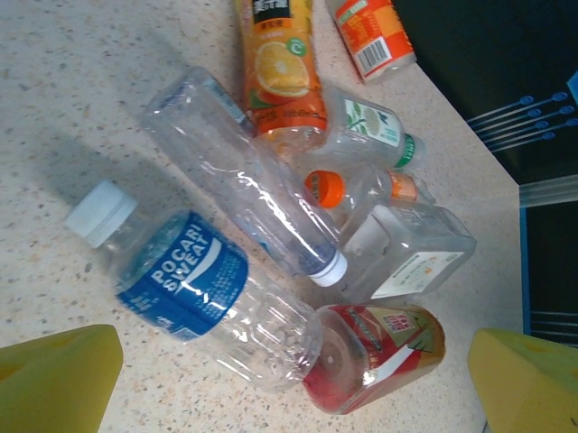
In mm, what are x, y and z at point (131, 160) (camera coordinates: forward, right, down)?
(224, -101, -36)

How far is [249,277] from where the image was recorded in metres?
0.198

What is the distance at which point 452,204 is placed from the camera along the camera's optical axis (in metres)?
0.517

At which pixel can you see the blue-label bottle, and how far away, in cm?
(185,275), 17.1 cm

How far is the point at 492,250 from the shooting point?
0.591 metres

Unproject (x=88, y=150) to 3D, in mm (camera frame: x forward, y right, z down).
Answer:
(208, -120, -39)

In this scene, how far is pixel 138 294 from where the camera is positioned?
0.169 m

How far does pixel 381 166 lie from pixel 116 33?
22.9cm

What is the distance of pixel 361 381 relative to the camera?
0.749ft

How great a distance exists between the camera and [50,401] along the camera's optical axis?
0.070 metres

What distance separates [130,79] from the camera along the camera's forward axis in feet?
0.757

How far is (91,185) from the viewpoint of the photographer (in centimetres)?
20.7

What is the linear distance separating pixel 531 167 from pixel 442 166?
1.079ft

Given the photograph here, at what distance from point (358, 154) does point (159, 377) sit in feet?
0.731

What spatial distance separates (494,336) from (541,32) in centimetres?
53.3

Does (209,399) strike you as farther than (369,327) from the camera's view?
No

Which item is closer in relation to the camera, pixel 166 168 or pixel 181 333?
pixel 181 333

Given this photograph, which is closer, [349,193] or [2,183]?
[2,183]
